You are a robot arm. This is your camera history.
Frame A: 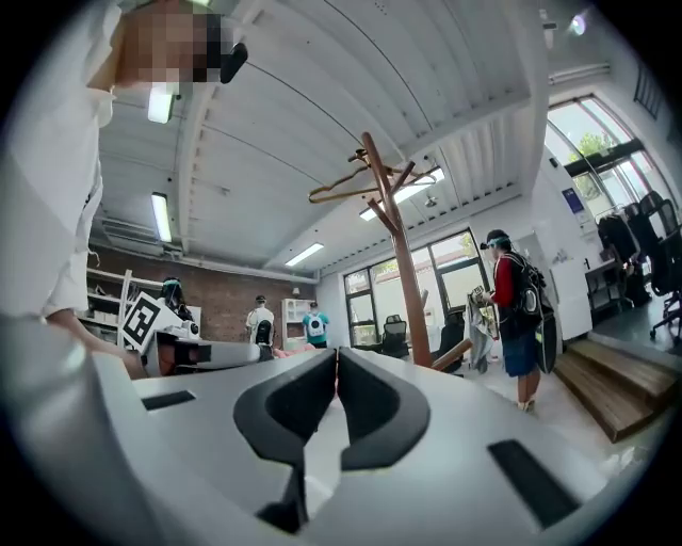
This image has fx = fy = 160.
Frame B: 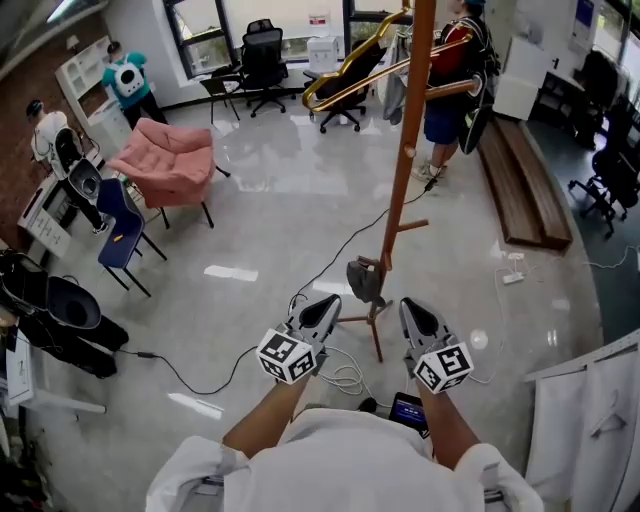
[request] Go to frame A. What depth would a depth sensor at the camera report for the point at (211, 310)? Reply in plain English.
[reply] By my estimate, the point at (211, 310) is 3.07 metres from the camera.
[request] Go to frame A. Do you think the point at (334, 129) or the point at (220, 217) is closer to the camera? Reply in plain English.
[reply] Between the point at (334, 129) and the point at (220, 217), the lens is nearest to the point at (334, 129).
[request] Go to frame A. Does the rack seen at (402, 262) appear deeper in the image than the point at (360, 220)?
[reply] no
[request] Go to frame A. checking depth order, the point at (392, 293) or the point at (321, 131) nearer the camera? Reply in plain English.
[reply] Between the point at (392, 293) and the point at (321, 131), the one more in the foreground is the point at (321, 131).
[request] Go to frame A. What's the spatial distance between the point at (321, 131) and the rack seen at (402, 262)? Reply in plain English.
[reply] The vector from the point at (321, 131) to the rack seen at (402, 262) has a length of 1.76 metres.
